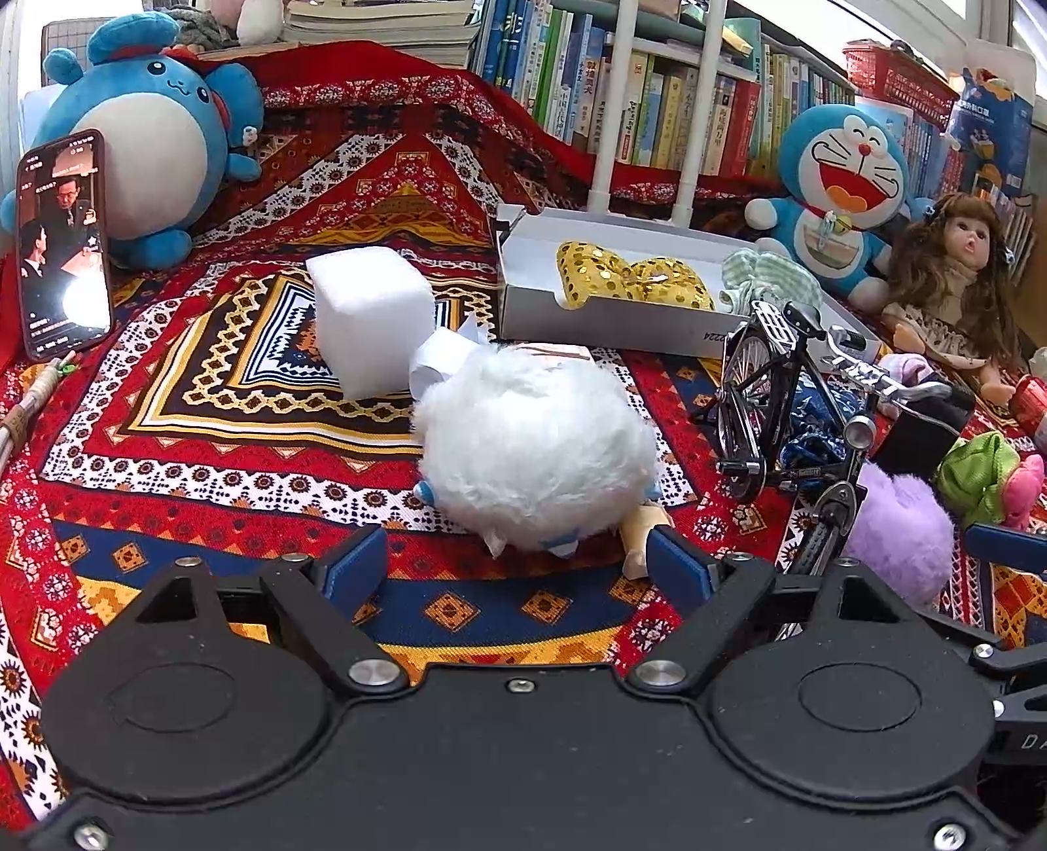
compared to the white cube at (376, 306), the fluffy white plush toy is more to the right in this shot.
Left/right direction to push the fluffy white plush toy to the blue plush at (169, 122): left.
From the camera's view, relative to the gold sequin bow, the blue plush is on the left.
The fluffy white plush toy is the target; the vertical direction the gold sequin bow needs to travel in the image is down.
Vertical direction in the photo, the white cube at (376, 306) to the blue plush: up.
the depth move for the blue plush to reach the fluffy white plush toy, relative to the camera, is closer
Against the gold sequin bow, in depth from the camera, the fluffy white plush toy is closer.
